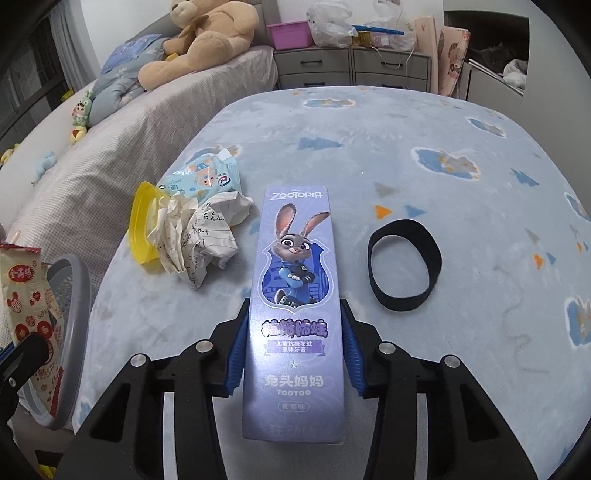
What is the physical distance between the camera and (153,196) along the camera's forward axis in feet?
0.618

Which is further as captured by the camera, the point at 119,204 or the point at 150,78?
the point at 150,78

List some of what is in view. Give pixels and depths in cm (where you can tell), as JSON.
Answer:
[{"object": "yellow lid", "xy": [139, 229], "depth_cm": 19.5}, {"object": "purple Zootopia toothpaste box", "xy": [296, 281], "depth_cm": 11.3}, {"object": "blue wipes packet", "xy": [207, 177], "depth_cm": 19.8}, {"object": "black elastic band", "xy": [405, 270]}]

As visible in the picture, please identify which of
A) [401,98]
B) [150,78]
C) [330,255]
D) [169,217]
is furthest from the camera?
[150,78]

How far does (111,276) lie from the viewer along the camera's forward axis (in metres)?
0.183

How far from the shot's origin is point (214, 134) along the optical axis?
319mm

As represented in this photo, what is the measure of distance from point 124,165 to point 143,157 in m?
0.068

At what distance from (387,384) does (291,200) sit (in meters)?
0.118

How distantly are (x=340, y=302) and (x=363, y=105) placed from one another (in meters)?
0.337

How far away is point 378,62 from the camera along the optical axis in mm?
906

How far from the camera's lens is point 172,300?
0.158 m

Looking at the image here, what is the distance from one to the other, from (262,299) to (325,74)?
1439mm

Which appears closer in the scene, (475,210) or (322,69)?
(475,210)

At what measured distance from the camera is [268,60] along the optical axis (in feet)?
3.139

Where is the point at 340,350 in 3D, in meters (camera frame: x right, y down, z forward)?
(0.020, 0.045, 0.092)

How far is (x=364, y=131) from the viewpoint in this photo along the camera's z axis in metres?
0.255

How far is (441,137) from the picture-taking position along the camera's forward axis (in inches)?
9.24

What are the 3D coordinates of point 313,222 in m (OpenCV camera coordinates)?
(0.010, -0.015, 0.133)
